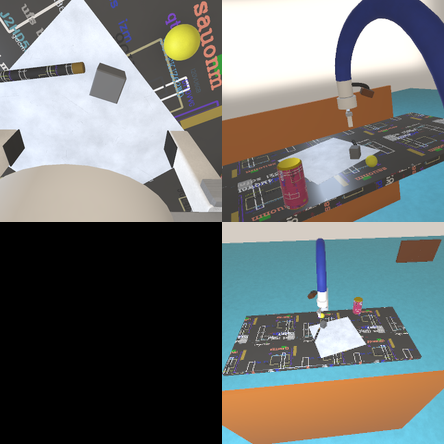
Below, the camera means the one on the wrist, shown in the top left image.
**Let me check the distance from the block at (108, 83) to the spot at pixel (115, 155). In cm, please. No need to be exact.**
15 cm

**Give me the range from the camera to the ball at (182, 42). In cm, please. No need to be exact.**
18 cm

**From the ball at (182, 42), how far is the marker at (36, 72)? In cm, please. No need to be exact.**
18 cm

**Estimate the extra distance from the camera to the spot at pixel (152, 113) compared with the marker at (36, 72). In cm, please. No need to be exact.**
4 cm

